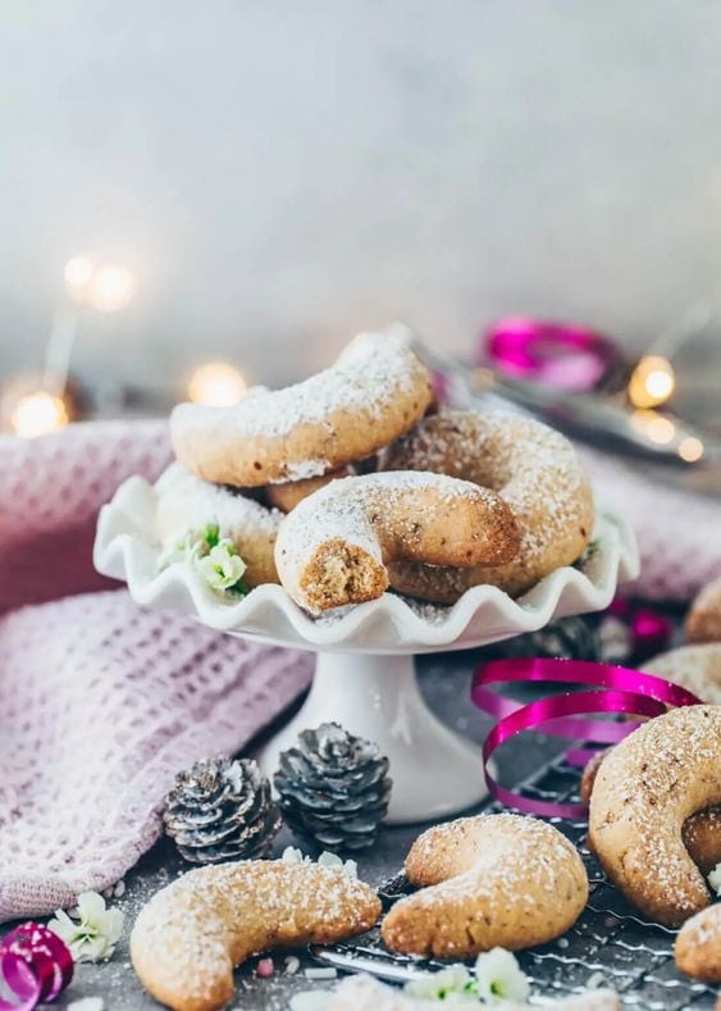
- the stack of cookies at (x=377, y=484) depth estimate: 56 centimetres
- the white cake stand at (x=368, y=647) → the silver frosted pine cone at (x=333, y=788) length: 4 centimetres
- camera range to the silver frosted pine cone at (x=333, y=788): 57 centimetres
- viewer distance to the pink ribbon loop at (x=566, y=714): 58 centimetres
- distance the pink ribbon loop at (x=566, y=714) to point (x=30, y=543): 20 centimetres
- distance the stack of cookies at (x=377, y=484) to point (x=553, y=570): 6 centimetres
- Euclidean point (x=85, y=775)–point (x=638, y=815): 16 centimetres
